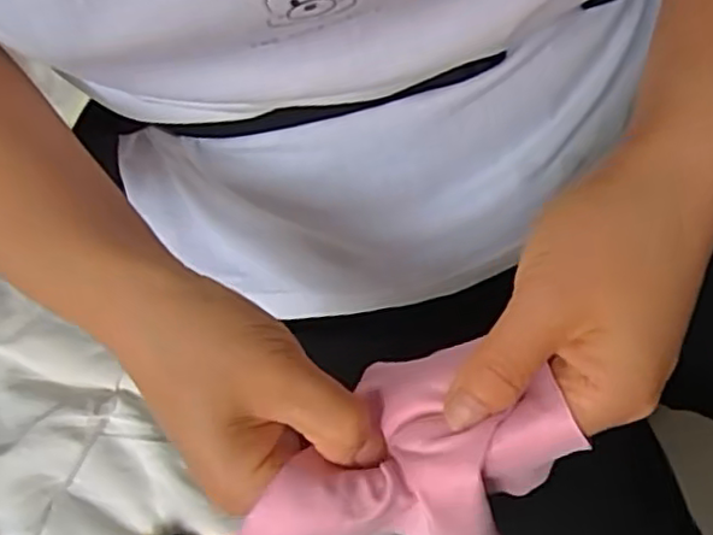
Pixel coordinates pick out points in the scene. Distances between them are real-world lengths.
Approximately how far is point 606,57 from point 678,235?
13.2 centimetres

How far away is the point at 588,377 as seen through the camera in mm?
234

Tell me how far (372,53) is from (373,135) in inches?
2.07

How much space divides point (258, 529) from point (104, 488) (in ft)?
0.90

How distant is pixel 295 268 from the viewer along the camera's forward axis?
0.38m

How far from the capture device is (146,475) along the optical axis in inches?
18.77

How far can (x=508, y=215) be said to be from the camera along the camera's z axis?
0.35 metres

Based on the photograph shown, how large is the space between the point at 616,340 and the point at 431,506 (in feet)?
0.26

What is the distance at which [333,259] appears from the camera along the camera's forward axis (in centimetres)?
36.8

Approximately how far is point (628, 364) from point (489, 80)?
0.14 metres

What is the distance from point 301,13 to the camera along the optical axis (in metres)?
0.24

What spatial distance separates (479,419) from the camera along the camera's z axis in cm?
24.4

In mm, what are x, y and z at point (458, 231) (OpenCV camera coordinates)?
(47, -14, 351)

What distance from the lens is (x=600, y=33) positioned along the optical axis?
33.5cm

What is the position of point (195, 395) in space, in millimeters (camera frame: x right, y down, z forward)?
(-52, 43, 242)

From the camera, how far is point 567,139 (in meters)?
0.35

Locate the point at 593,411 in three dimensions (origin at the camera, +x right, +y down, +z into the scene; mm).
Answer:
(74, 46, 233)
